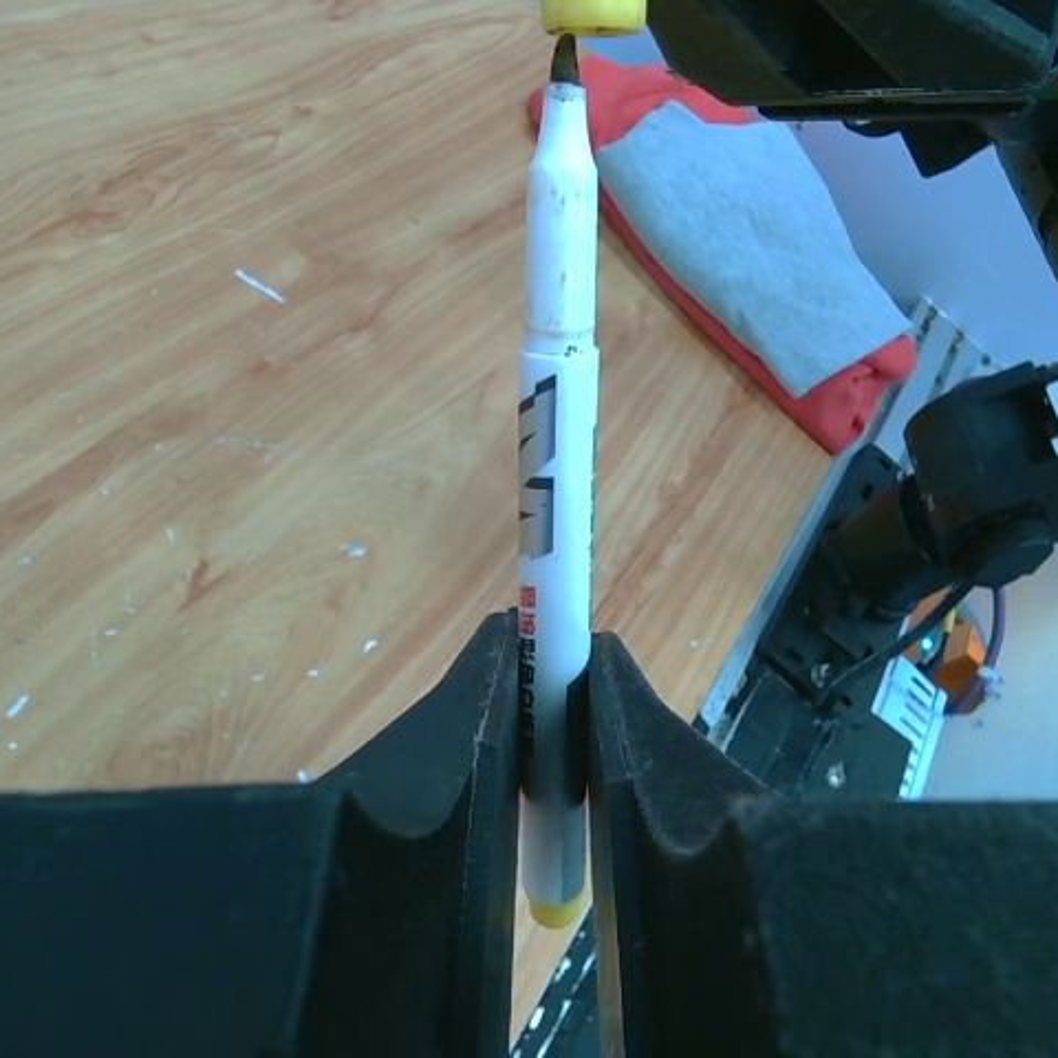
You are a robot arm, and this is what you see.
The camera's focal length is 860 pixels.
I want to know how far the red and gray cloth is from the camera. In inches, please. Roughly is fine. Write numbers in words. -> twenty-one inches
